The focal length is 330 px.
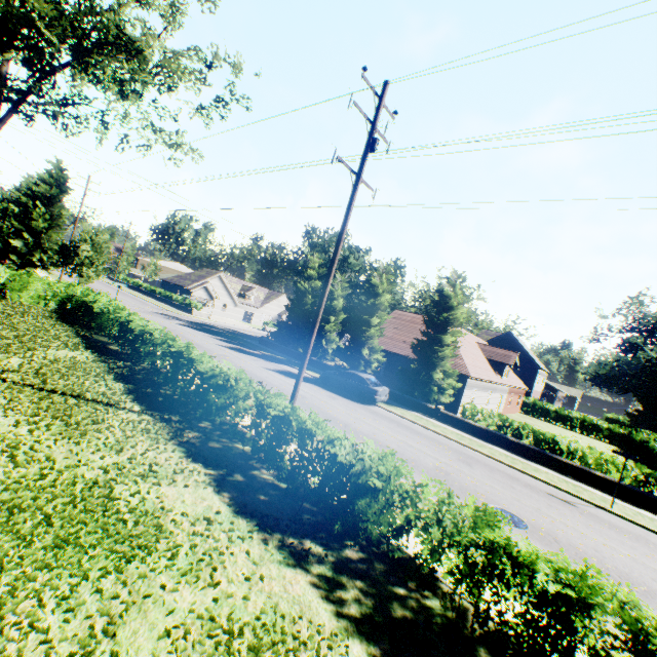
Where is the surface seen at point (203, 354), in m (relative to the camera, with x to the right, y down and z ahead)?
(-4.71, 0.99, 12.41)

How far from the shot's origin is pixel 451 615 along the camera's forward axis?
5574 mm

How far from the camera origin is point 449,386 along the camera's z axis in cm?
2308

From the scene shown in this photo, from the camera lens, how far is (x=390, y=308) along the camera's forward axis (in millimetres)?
39219

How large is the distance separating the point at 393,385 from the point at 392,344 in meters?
3.80

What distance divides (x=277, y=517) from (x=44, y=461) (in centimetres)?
468

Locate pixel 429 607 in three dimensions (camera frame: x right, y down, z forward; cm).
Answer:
(173, 476, 561)

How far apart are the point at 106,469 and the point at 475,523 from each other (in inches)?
277

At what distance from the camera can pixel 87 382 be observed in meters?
11.0

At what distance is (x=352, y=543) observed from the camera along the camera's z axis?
6699 mm

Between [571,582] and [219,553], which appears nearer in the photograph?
[571,582]

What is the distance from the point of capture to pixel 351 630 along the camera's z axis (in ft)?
15.5

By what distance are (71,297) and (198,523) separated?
73.7 ft

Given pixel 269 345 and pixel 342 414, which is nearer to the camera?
pixel 342 414

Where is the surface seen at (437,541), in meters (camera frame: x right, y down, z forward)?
(1.89, 3.69, 5.68)

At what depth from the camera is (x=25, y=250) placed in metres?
31.7

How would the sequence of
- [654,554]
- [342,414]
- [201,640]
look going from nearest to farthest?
[201,640] → [654,554] → [342,414]

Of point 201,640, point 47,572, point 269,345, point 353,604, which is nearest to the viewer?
point 201,640

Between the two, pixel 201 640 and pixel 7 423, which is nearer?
pixel 201 640

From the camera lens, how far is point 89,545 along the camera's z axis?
190 inches

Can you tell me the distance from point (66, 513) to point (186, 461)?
2.81 meters

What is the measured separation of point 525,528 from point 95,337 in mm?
20514

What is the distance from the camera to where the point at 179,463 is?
25.3 feet
